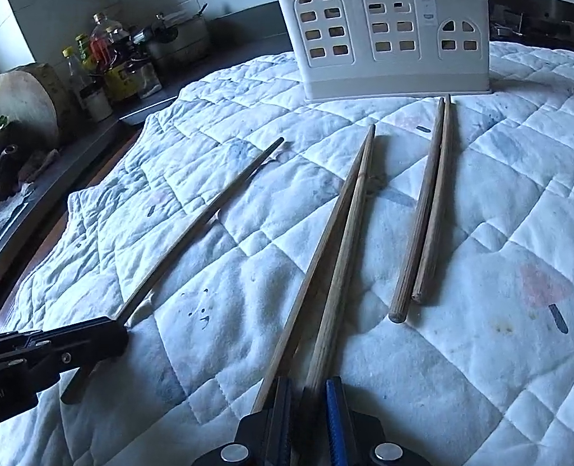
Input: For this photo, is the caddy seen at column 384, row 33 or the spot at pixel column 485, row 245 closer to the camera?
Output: The spot at pixel column 485, row 245
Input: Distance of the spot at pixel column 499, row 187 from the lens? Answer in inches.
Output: 7.0 inches
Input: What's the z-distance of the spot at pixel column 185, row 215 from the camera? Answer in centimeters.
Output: 23.8 centimeters
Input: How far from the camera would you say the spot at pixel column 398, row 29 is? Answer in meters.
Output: 0.264 meters
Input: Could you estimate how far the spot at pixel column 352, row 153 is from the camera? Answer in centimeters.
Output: 23.7 centimeters
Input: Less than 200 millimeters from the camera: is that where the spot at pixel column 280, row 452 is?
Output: Yes
